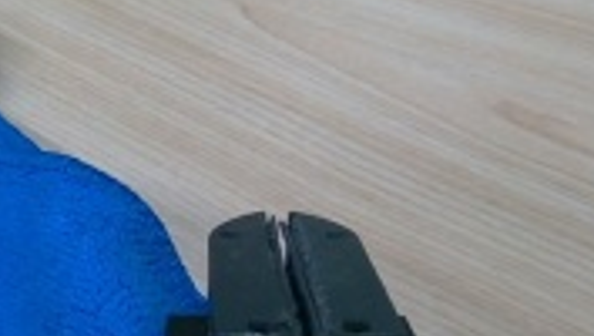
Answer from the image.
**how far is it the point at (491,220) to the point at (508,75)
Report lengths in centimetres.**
5.4

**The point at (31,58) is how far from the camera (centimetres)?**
24.0

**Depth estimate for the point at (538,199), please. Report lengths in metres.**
0.193

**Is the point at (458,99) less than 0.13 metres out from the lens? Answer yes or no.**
no

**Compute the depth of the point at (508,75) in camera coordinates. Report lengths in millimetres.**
223

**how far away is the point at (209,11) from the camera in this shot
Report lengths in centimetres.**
25.0

